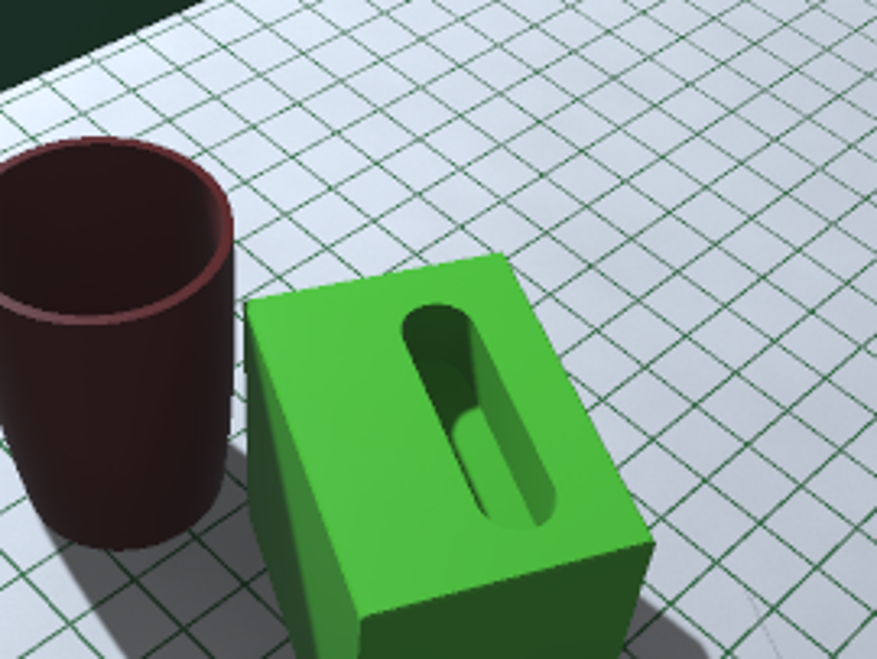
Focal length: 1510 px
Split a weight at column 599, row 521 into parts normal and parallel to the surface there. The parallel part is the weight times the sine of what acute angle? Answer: 0 degrees
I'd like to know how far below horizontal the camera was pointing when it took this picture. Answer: 47 degrees
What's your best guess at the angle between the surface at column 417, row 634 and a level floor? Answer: 90 degrees
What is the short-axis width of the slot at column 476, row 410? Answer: 0.013 meters
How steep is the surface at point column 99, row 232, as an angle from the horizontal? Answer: 89 degrees
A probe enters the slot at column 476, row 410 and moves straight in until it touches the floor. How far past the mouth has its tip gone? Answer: 0.015 meters
